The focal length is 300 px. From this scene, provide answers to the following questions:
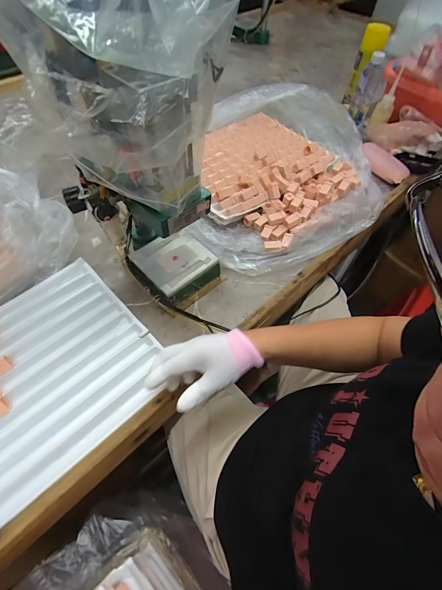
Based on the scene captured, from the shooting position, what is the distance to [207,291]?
0.575 metres

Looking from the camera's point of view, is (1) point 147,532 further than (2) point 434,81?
No

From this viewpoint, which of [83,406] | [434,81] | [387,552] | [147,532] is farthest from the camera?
[434,81]

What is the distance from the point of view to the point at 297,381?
1.902 ft

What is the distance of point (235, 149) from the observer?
77.0 cm

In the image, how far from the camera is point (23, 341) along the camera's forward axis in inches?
19.44

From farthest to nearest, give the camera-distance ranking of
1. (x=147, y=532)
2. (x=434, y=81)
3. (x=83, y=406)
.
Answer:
(x=434, y=81) > (x=147, y=532) > (x=83, y=406)

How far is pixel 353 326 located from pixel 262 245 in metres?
0.275

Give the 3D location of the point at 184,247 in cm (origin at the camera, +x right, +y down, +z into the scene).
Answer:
(-7.0, -8.9, 56.5)

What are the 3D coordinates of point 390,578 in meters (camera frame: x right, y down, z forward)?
(0.189, 0.314, 0.321)

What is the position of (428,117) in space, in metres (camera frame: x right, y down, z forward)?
(0.541, -0.461, 0.786)

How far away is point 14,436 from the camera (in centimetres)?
40.7

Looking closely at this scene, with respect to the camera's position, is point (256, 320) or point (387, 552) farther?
point (256, 320)

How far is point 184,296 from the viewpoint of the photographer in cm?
55.1

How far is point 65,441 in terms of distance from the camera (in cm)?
40.8

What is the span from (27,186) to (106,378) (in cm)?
44.5

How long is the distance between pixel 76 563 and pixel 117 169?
0.598 metres

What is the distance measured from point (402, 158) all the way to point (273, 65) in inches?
26.24

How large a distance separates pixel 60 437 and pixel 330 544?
382 mm

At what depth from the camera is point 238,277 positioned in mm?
590

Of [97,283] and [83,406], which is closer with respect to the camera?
[83,406]

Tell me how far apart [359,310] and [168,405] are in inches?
31.70

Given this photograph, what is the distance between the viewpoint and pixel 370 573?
0.328 metres
